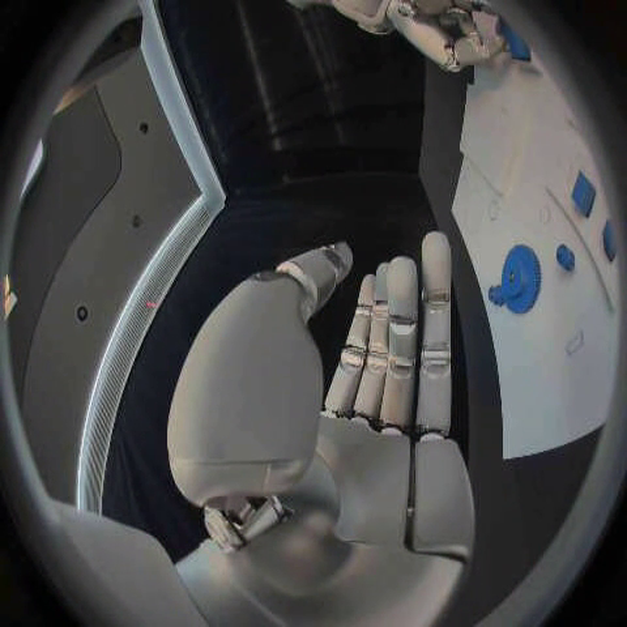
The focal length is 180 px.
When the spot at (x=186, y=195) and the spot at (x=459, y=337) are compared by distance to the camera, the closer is the spot at (x=459, y=337).
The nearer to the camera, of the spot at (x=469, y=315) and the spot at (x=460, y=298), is the spot at (x=469, y=315).
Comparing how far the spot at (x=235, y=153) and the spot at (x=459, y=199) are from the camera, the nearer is the spot at (x=459, y=199).
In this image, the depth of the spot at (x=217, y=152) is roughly 1041 mm.
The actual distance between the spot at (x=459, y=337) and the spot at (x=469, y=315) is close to 42 mm.
